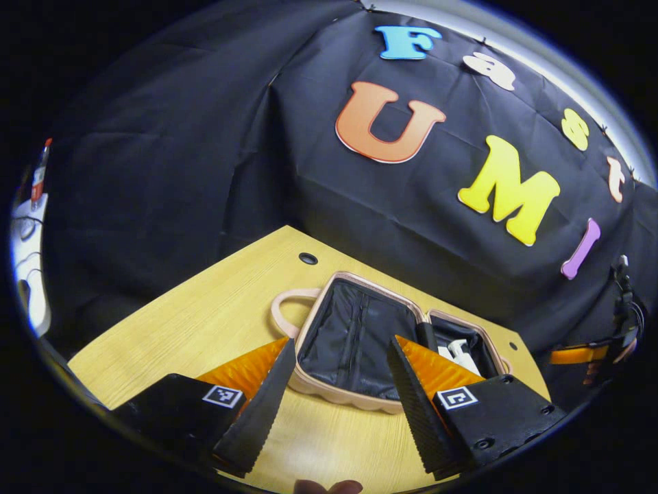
### the depth at pixel (183, 341) in inches?
7.9

### How far are pixel (471, 291) and pixel (501, 245) from each other in inches?
8.3

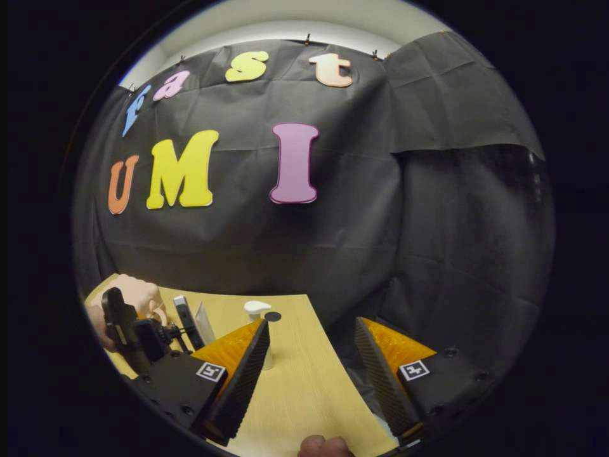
### the depth at pixel (451, 340) in inches?
19.8

### How far are pixel (451, 340) and pixel (396, 231) from each other in inches?
22.4

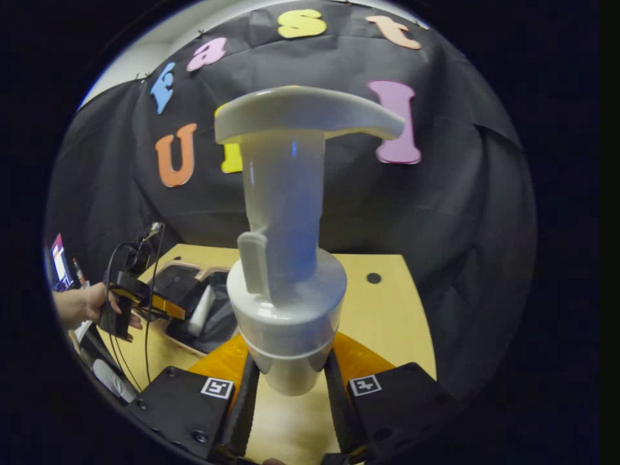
### the depth at pixel (235, 358) in inches?
3.6

### How far are pixel (235, 358) and pixel (432, 226) from each other in inches?
33.6

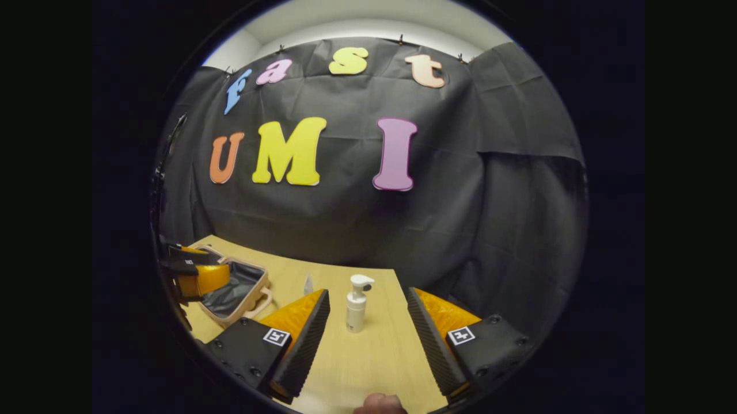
### the depth at pixel (342, 108) in inches?
26.3

### How far are pixel (372, 350) and pixel (462, 107) from each other in inches?
45.1

